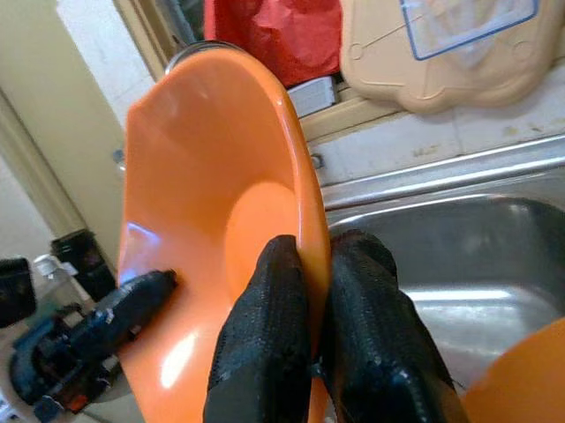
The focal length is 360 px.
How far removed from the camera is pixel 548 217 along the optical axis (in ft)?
1.19

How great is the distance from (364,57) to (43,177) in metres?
1.09

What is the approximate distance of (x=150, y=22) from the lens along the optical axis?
2.203ft

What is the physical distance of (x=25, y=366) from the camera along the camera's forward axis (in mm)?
215

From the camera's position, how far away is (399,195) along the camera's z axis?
0.53m

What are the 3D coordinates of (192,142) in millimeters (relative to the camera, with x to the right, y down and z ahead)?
(-48, -36, 195)

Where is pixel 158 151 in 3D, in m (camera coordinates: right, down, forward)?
(-0.073, -0.034, 0.211)

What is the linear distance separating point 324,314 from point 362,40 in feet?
1.66

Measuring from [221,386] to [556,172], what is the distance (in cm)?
47.9

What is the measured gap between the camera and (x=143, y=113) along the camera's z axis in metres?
0.20

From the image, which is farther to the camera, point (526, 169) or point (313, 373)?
point (526, 169)

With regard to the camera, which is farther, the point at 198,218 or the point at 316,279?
the point at 198,218

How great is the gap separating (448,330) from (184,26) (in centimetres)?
70.1

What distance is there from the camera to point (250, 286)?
0.239 feet

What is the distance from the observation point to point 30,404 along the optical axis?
0.21m

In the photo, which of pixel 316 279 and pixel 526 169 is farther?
pixel 526 169

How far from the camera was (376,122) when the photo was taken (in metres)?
0.55

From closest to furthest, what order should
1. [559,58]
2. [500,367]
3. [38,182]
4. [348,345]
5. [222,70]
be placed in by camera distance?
[348,345] < [222,70] < [500,367] < [559,58] < [38,182]

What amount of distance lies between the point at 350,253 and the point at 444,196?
0.44 metres

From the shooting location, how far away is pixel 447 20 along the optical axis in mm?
407

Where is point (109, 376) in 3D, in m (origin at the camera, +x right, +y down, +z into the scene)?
(-0.112, 0.111, 0.232)

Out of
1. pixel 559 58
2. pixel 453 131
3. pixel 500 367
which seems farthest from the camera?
pixel 453 131

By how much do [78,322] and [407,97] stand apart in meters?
0.46
